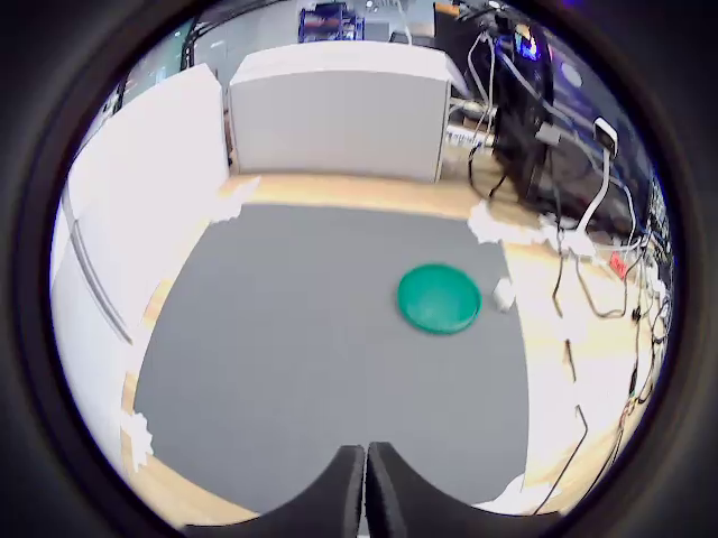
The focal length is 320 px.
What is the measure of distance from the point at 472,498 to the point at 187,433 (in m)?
0.25

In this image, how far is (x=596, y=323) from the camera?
28.1 centimetres

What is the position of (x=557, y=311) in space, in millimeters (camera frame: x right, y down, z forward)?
(228, 39, 298)

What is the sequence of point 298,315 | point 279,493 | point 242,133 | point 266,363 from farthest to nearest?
point 242,133, point 298,315, point 266,363, point 279,493

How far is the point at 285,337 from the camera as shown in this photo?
27.8 cm

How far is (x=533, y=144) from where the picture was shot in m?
0.36

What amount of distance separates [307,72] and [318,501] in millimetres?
453

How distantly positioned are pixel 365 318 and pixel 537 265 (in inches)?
9.39

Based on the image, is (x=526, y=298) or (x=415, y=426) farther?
(x=526, y=298)

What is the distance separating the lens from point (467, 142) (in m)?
0.60

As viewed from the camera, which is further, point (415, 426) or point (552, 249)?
point (552, 249)

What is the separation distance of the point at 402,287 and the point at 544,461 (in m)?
0.25

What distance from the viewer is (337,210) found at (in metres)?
0.41

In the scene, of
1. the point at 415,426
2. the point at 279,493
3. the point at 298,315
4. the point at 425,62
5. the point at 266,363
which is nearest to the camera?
the point at 279,493

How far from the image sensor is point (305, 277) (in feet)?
1.08

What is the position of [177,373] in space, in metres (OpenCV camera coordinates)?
(-0.181, 0.094, 0.240)

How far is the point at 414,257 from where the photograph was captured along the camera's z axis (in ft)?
1.15

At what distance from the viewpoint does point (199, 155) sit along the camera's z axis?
363 millimetres

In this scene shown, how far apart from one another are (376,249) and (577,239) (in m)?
0.32

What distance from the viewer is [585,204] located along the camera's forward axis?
0.41 m

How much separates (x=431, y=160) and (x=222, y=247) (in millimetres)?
322

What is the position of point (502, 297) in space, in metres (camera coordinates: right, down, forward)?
(0.144, 0.020, 0.300)

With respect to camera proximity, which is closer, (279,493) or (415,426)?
(279,493)
